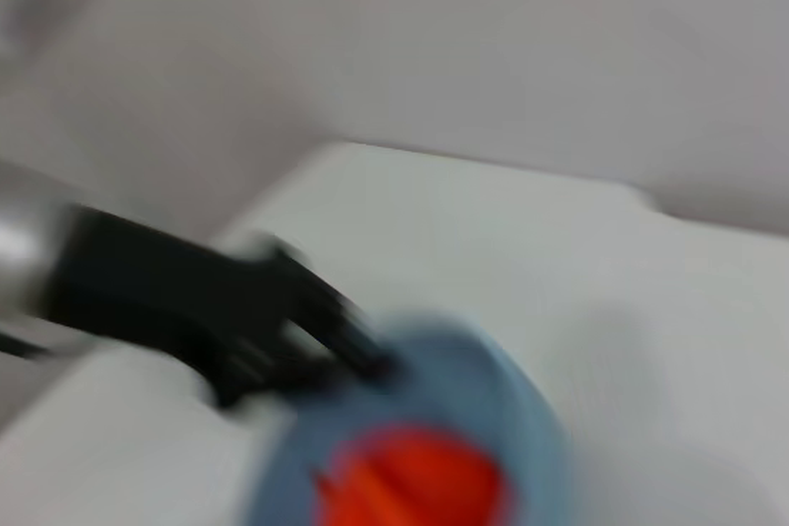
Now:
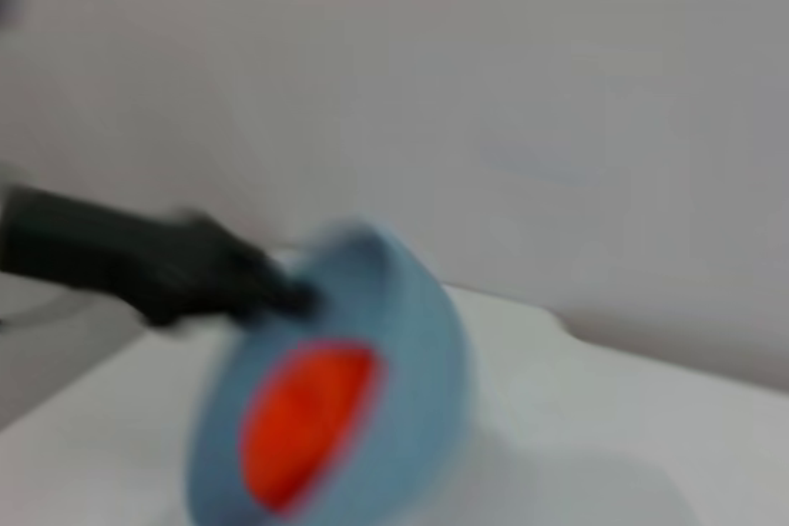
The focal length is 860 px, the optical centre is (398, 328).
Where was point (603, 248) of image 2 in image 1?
[739, 130]
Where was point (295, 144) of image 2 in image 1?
[376, 34]
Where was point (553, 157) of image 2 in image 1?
[679, 30]
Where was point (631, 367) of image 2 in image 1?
[777, 264]
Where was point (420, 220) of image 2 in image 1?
[521, 109]
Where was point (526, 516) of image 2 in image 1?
[669, 443]
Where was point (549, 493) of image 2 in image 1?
[693, 416]
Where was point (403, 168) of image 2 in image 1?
[500, 53]
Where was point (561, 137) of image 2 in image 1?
[690, 6]
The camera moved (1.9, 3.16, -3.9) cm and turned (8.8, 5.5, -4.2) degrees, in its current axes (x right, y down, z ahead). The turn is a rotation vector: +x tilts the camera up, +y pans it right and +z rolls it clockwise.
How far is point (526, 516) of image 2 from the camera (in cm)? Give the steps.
Match in image 1: (669, 443)
Lens distortion: small
With the camera's turn undone = (669, 443) rotated by (-8.8, -5.5, 4.2) degrees = (574, 594)
Disparity in y = 594 - 516 = 78 px
Pixels from centre = 594 - 328 = 266 px
Depth = (focal length * move down - pixels from centre * move ahead) / disparity = (860 * 3.16 - 266 * (-3.9)) / 78 = (2717.6 - (-1037.4)) / 78 = 3755 / 78 = 48.1 cm
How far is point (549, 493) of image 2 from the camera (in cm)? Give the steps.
Match in image 1: (693, 416)
Lens distortion: small
With the camera's turn undone = (693, 416) rotated by (-8.8, -5.5, 4.2) degrees = (599, 567)
Disparity in y = 567 - 493 = 74 px
Pixels from centre = 567 - 328 = 239 px
Depth = (focal length * move down - pixels from centre * move ahead) / disparity = (860 * 3.16 - 239 * (-3.9)) / 74 = (2717.6 - (-932.1)) / 74 = 3649.7 / 74 = 49.3 cm
